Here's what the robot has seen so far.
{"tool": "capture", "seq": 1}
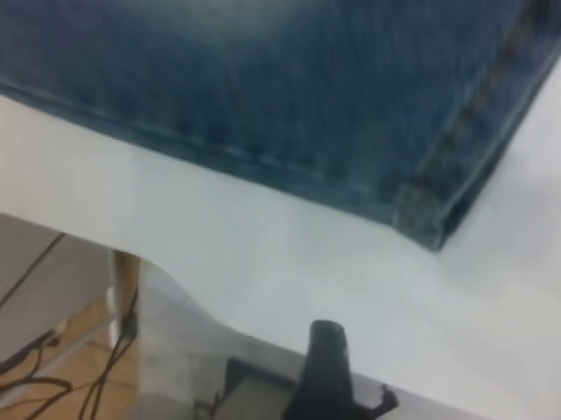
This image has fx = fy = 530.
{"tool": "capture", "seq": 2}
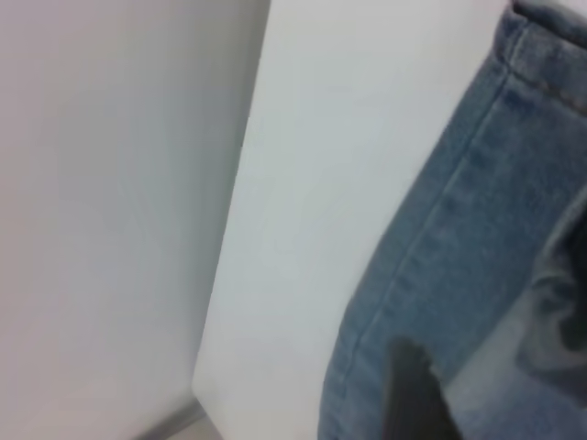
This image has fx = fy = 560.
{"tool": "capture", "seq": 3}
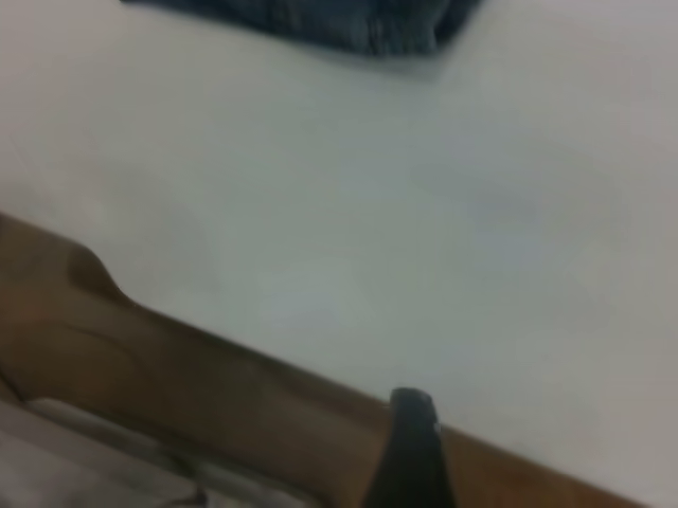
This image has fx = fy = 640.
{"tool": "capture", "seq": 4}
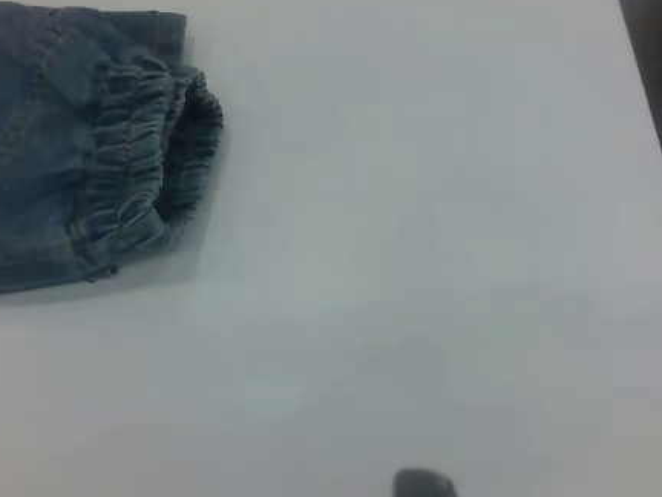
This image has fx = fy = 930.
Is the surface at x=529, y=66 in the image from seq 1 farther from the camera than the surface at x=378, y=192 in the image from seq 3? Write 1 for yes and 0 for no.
0
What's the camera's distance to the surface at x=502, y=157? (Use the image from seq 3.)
434 millimeters
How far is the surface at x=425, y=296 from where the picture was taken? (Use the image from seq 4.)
451 millimeters
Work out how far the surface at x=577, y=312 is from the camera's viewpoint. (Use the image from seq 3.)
407 millimeters
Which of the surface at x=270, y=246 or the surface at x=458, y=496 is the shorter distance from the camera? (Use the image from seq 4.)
the surface at x=458, y=496
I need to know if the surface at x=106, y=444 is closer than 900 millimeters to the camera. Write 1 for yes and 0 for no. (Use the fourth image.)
1
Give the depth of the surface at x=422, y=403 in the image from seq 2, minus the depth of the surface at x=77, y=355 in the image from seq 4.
-356 millimeters
